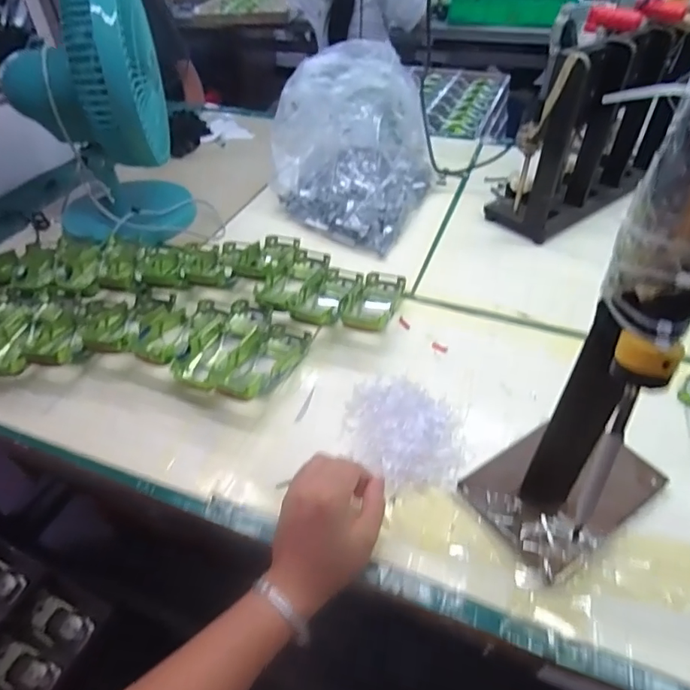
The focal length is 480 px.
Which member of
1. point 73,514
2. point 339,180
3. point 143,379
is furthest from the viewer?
point 73,514

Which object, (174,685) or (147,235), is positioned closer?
(174,685)

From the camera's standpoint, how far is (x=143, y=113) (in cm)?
58.3

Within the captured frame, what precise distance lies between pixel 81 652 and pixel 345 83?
3.114 ft

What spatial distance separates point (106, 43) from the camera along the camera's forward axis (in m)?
0.523

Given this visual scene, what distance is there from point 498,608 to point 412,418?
16.5cm

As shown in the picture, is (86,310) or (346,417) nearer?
(346,417)

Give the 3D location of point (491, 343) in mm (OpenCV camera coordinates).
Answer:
(169, -1, 549)

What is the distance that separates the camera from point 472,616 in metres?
0.344

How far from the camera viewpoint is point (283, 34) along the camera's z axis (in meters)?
2.208

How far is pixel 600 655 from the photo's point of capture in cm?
32.4

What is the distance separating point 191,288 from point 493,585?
470 mm

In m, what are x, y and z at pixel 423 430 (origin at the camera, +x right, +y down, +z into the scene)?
(0.072, 0.078, 0.438)

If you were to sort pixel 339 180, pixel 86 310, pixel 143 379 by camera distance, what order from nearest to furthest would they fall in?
pixel 143 379 < pixel 86 310 < pixel 339 180

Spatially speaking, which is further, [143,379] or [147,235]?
[147,235]

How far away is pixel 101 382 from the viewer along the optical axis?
1.661ft

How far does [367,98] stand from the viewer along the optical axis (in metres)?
0.730

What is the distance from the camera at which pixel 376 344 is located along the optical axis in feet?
1.799

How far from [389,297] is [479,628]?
0.375m

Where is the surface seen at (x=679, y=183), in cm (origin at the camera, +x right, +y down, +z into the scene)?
(14.2, -6.8, 20.2)

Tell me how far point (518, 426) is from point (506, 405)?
2.7 cm

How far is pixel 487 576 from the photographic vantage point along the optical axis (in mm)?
360

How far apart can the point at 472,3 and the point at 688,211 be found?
7.367 ft
